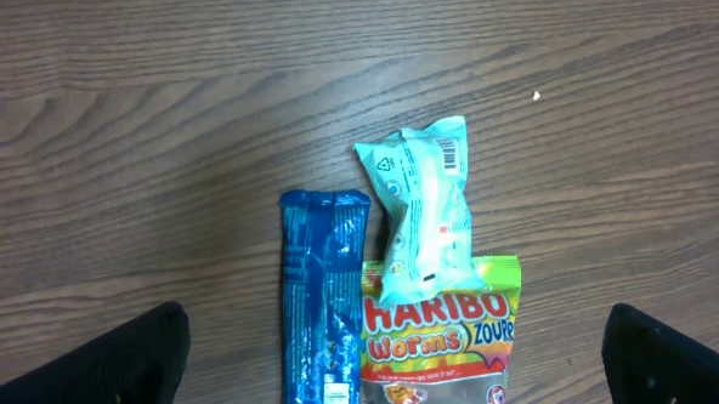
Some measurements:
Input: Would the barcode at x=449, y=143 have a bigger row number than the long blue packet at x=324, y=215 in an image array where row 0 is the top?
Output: no
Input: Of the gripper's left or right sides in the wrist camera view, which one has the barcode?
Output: right
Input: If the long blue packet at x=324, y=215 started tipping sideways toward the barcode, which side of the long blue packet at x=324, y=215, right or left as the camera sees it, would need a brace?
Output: right
